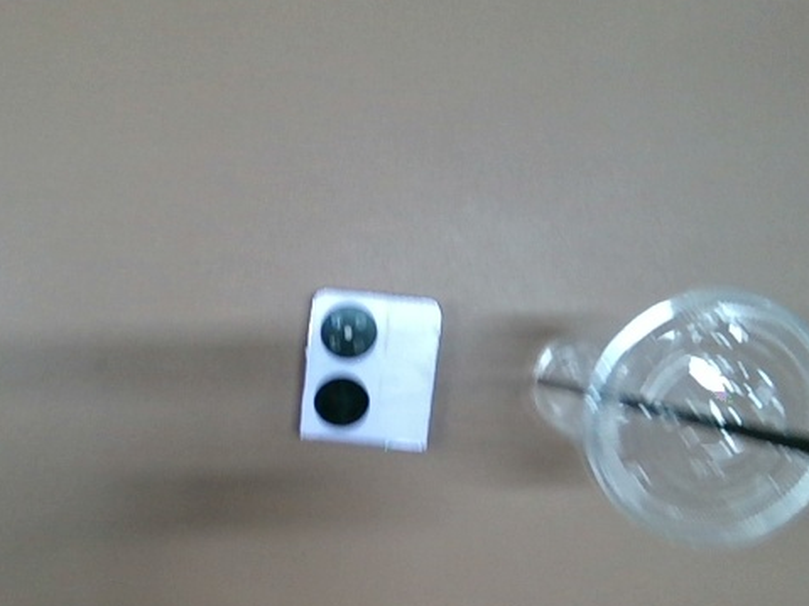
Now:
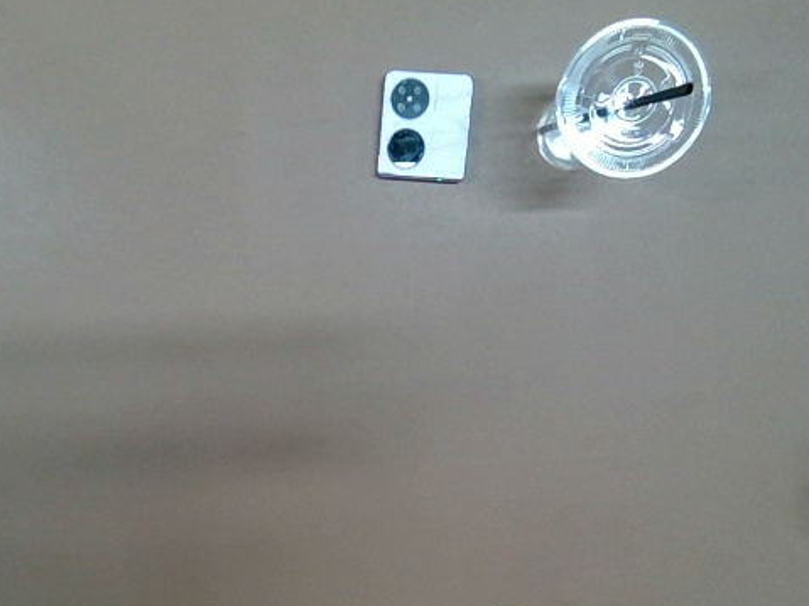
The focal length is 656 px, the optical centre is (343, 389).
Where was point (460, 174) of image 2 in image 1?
[420, 439]
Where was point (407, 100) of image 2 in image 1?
[345, 334]
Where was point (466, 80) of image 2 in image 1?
[433, 309]
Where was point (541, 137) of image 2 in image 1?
[539, 391]
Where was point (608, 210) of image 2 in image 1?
hidden
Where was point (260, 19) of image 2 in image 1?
[130, 207]
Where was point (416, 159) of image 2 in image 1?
[356, 417]
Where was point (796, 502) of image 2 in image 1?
out of view
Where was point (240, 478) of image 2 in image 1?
out of view
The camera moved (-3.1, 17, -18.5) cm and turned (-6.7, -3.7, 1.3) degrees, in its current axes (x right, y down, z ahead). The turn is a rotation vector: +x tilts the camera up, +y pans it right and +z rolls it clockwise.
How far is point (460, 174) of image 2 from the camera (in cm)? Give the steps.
Match in image 1: (420, 439)
Lens distortion: small
Corrected for the turn = (420, 439) rotated by (6.7, 3.7, -1.3) degrees = (463, 360)
Shift in y = 360 − 174 = 186 px
Pixels from centre = 360 − 389 = -29 px
Depth = (focal length × move down − pixels from centre × move ahead) ÷ shift = (656 × 17 − (-29) × (-18.5)) ÷ 186 = (11152 − 536.5) ÷ 186 = 10615.5 ÷ 186 = 57.1 cm
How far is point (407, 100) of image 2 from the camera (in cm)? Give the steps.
Match in image 1: (345, 334)
Lens distortion: small
Corrected for the turn = (345, 334) rotated by (6.7, 3.7, -1.3) degrees = (386, 255)
Shift in y = 255 − 100 = 155 px
Pixels from centre = 255 − 389 = -134 px
Depth = (focal length × move down − pixels from centre × move ahead) ÷ shift = (656 × 17 − (-134) × (-18.5)) ÷ 155 = (11152 − 2479) ÷ 155 = 8673 ÷ 155 = 56.0 cm
